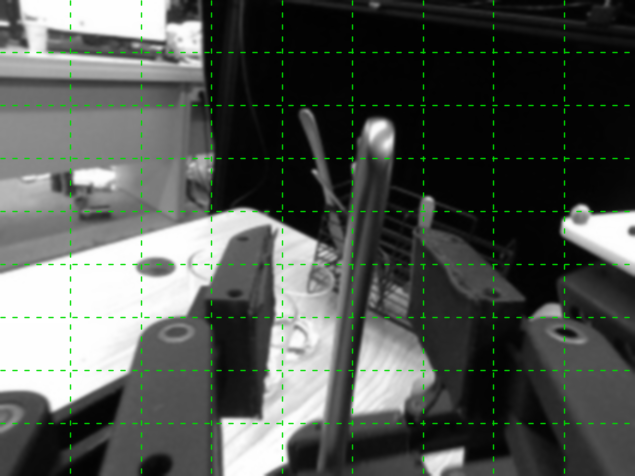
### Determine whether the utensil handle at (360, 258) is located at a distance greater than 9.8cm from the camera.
no

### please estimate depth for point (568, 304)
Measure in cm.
16.1cm, roughly.

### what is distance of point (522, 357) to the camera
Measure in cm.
It's 7.2cm away.

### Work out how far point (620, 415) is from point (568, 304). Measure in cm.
Somewhere around 12.1cm.

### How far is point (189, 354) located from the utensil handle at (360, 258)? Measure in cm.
About 3.1cm.

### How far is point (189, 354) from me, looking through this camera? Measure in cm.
6.2cm, roughly.

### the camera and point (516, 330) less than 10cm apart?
yes

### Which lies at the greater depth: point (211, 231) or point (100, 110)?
point (100, 110)

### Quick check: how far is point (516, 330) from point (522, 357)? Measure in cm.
Around 0.6cm, point to point.

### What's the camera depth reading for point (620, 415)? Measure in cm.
5.4cm, roughly.

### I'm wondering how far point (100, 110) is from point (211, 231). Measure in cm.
I'd say 126.3cm.

